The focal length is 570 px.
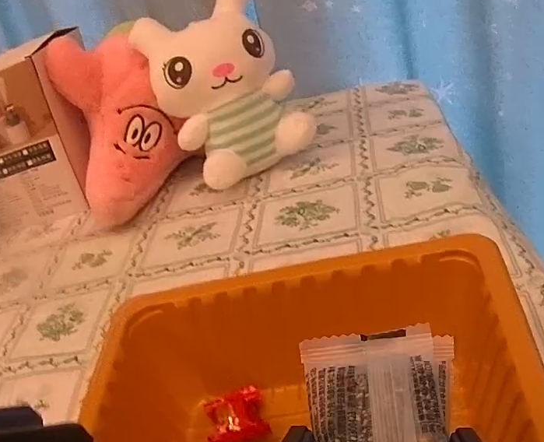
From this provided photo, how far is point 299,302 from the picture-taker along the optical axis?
12.42 inches

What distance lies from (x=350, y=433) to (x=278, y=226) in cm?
34.7

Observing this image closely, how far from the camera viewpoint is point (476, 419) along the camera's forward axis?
26.2 cm

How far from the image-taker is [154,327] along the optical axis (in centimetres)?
33.0

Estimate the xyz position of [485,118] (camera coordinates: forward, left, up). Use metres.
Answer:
(0.751, -0.283, 0.145)

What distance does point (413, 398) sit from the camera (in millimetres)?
140

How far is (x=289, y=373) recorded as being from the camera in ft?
1.079

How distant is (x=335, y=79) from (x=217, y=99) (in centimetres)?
24.7

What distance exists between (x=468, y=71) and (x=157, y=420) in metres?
0.612

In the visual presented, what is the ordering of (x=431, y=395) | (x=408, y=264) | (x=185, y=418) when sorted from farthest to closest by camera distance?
(x=185, y=418) > (x=408, y=264) > (x=431, y=395)

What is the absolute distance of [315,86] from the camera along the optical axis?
2.389 feet

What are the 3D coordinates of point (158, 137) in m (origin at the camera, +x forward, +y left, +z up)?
(0.586, 0.117, 0.086)

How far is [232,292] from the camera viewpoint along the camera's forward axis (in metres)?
0.319

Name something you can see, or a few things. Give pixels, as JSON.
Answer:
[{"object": "clear dark-printed snack packet", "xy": [379, 425]}]

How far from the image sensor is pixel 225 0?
551 mm

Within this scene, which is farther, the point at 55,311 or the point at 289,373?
the point at 55,311

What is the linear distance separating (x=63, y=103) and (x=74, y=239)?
0.146 meters

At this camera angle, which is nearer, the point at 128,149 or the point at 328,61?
the point at 128,149
